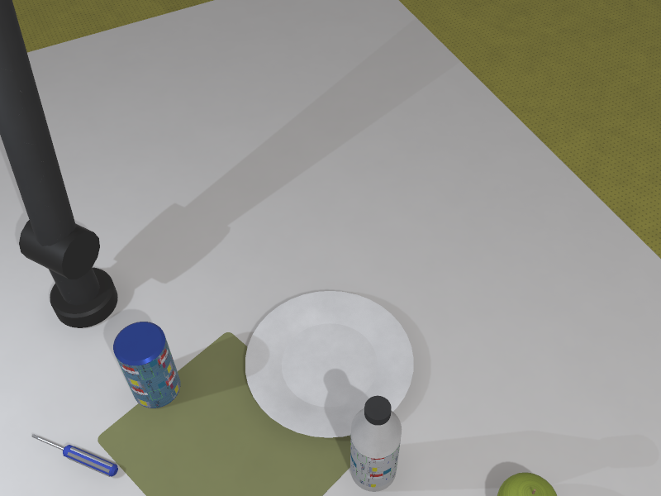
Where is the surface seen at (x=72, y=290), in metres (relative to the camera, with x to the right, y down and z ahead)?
(-0.369, 0.061, 1.056)

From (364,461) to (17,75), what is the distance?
587 millimetres

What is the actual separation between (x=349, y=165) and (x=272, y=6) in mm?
530

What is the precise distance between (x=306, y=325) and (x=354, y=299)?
0.082 metres

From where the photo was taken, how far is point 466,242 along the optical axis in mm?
1194

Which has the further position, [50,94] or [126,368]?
[50,94]

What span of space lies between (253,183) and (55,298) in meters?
0.381

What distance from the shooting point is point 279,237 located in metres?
1.206

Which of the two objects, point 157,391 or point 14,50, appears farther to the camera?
point 157,391

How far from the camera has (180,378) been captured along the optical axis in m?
1.043

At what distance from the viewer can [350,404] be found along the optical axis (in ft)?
3.305

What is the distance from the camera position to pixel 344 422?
0.982 m

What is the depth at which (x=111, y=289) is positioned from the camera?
1.102m

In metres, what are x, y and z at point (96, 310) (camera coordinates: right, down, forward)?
(-0.343, 0.091, 1.080)

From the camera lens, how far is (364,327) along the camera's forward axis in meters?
1.084

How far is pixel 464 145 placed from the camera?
52.76 inches

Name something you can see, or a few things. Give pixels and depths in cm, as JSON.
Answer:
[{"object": "plate", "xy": [327, 361], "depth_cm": 105.2}, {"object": "screwdriver", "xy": [85, 458], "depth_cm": 95.3}]

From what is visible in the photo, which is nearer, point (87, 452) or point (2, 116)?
point (2, 116)
